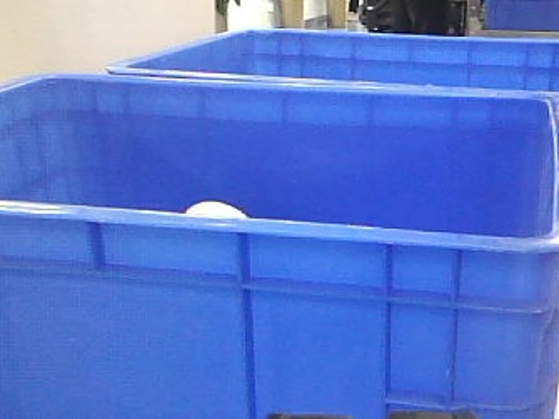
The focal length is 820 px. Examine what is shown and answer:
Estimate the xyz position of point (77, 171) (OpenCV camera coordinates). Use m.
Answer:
(-0.168, -0.032, 0.720)

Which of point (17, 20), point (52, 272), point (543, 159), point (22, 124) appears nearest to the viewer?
point (52, 272)

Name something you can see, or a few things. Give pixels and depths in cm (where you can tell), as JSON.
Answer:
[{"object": "bin", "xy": [197, 296], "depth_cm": 37.6}, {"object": "cup", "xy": [214, 207]}]

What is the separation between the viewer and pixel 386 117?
63.7 centimetres

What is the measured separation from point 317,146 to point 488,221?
0.147m

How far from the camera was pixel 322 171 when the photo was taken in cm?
66.3

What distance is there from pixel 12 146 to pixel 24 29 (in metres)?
0.162

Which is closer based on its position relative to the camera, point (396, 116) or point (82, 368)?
point (82, 368)

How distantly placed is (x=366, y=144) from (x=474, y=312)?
12.62 inches

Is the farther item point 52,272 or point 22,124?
point 22,124

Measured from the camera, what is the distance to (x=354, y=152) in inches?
25.66

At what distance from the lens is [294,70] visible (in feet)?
3.315

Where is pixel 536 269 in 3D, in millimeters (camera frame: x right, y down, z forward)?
(103, 24, 323)

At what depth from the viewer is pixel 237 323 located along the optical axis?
1.228 ft

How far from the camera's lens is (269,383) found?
379 millimetres

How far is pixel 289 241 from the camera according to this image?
0.354 m

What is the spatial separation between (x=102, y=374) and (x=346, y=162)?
1.017ft

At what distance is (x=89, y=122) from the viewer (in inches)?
27.85
